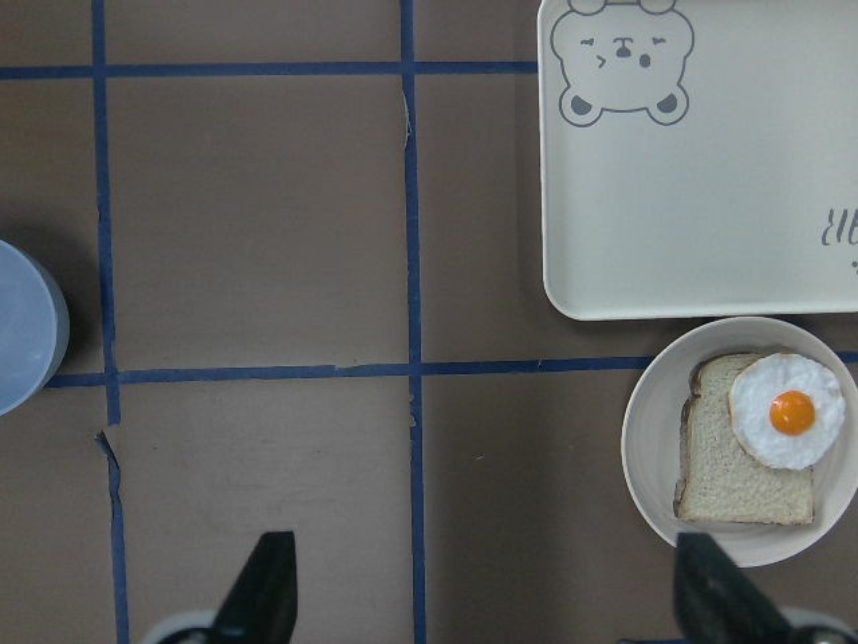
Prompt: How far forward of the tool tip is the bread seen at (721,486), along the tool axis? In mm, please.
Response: 323 millimetres along the approach axis.

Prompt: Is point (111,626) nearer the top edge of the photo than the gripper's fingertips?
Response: No.

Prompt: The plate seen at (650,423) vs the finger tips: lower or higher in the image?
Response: The plate seen at (650,423) is higher in the image.

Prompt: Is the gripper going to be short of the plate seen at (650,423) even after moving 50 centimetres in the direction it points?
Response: No.

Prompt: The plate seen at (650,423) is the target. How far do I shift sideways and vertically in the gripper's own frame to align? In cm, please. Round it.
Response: In the end effector's frame, pointing the fingers straight at the plate seen at (650,423) calls for a shift of 16 centimetres right and 6 centimetres down.

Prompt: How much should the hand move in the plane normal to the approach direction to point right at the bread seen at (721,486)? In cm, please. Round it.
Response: Move the gripper 21 centimetres right and 11 centimetres down.

